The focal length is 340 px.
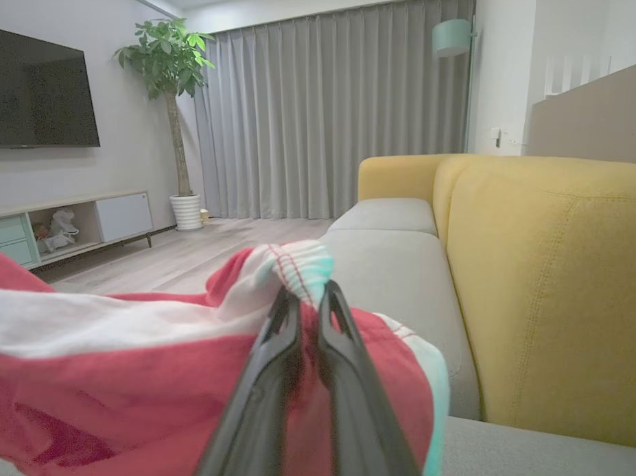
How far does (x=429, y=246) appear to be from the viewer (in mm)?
1322

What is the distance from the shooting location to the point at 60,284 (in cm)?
205.5

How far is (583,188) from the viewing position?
1.517ft

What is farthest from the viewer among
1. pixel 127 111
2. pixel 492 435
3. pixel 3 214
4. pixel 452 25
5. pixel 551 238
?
pixel 127 111

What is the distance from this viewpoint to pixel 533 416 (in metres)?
0.491

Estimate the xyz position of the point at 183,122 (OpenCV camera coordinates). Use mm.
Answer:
(-1528, -1306, 3873)

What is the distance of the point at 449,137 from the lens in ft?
11.502

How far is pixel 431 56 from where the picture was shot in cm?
341.1

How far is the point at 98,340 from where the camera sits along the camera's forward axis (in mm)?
94

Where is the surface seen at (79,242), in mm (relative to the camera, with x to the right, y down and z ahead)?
(-1804, 34, 2466)

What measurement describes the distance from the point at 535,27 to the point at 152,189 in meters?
3.260

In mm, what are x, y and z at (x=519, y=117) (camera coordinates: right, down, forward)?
(954, -570, 1658)

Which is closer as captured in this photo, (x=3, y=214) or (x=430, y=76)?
(x=3, y=214)

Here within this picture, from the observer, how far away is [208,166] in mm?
4261

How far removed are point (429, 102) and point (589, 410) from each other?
11.492 ft

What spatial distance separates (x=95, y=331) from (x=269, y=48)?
4247 millimetres

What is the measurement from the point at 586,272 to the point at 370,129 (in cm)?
347.5

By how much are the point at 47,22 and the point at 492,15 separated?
3158mm

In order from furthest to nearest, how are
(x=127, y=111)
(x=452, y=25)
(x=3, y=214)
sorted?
(x=127, y=111)
(x=452, y=25)
(x=3, y=214)

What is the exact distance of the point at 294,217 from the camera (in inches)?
161.89

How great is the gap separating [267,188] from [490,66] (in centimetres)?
253.9

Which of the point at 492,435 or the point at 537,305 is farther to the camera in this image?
the point at 537,305

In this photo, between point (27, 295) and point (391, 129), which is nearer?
point (27, 295)
